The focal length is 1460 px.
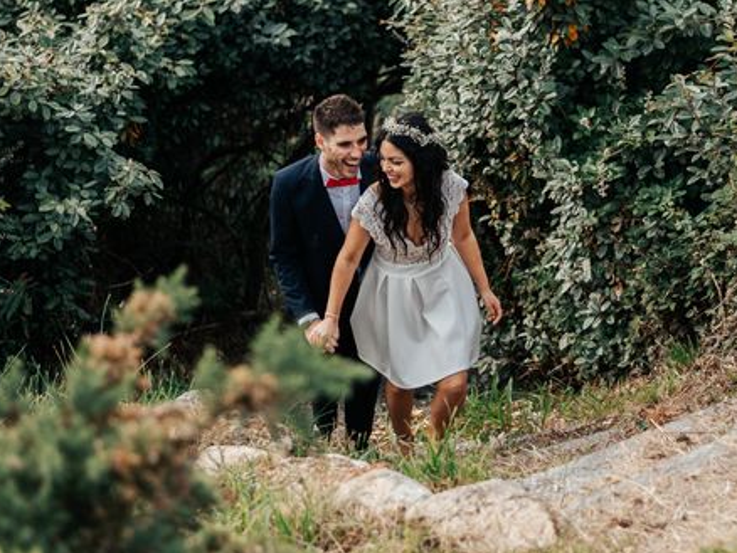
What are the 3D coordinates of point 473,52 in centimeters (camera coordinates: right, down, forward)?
(58, -124, 809)

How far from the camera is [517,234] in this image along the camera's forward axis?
27.3 ft

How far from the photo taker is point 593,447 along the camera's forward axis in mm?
6284

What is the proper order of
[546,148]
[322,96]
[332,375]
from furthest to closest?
[322,96] → [546,148] → [332,375]

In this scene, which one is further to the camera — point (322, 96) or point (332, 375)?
point (322, 96)

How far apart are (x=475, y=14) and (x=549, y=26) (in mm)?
538

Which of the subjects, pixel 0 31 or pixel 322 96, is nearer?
pixel 0 31

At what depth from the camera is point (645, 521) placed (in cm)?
473

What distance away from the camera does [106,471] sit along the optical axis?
303cm

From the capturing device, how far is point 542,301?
8128 millimetres

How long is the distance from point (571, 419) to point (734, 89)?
1840mm

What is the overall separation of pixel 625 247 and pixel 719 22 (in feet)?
4.18

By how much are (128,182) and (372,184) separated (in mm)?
2332

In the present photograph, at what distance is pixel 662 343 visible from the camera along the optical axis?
740 cm

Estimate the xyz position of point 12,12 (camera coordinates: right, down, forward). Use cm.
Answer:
(-229, -170, 939)

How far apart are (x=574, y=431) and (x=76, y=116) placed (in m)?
3.47

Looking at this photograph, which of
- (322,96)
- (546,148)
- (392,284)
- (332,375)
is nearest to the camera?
(332,375)

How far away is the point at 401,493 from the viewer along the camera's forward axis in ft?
15.9

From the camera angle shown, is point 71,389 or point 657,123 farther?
point 657,123

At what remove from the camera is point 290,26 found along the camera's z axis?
32.1 feet

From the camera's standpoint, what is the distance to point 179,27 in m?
9.33

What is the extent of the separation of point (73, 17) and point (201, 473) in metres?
6.74

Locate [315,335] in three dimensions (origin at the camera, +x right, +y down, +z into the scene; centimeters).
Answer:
(-23, 26, 634)
